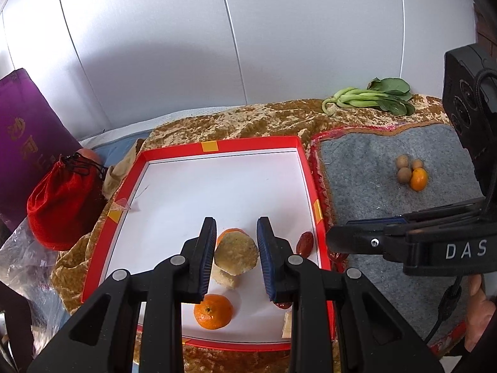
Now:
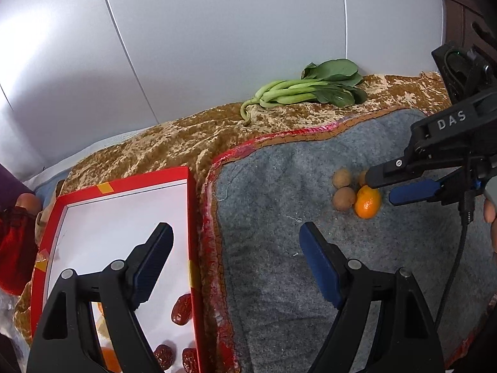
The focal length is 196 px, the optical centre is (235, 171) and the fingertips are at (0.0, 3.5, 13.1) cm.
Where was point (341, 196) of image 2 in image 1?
[403, 172]
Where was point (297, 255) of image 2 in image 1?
[379, 208]
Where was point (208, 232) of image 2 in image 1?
[321, 184]
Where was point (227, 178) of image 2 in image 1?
[329, 149]
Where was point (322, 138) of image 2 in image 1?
[386, 135]
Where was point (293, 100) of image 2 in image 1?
[362, 104]
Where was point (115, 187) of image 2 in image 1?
[221, 147]
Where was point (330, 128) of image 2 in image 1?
[391, 129]
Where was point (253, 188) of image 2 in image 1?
[347, 160]
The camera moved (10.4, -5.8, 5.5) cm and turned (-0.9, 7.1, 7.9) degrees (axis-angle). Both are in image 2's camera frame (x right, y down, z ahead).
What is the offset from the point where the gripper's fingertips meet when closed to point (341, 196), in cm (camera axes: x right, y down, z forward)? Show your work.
In image 1: (403, 172)
Lens distortion: too large to triangulate
Depth ≈ 17.6 cm
Right of the camera ≈ 10.7 cm
Down from the camera ≈ 2.6 cm
From the fingertips = (right, down, depth) - fingertips = (10.7, 2.6, 17.6) - (0.0, 3.5, 13.1) = (10.7, -0.9, 4.5) cm
Would closing now pinch that exact spot? no
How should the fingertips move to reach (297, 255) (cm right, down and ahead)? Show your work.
In image 1: (379, 208)
Lens distortion: large, but it has little effect on this depth
Without the rotation = (379, 208) rotated by (0.9, -7.1, -7.9) degrees = (347, 185)
Disparity in y = 185 - 255 = -70 px
Pixels from centre = 185 - 171 = 14 px
Depth = (focal length * move down - pixels from centre * move ahead) / disparity = (196 * (-5.8) - 14 * 5.5) / (-70) = (-1136.8 - 77) / (-70) = -1213.8 / (-70) = 17.3 cm
Right of the camera ≈ 6.1 cm
Down from the camera ≈ 8.3 cm
From the fingertips = (right, down, depth) - fingertips = (6.1, 8.3, 17.3) - (0.0, 3.5, 13.1) = (6.1, 4.8, 4.2) cm
Would closing now pinch that exact spot? no
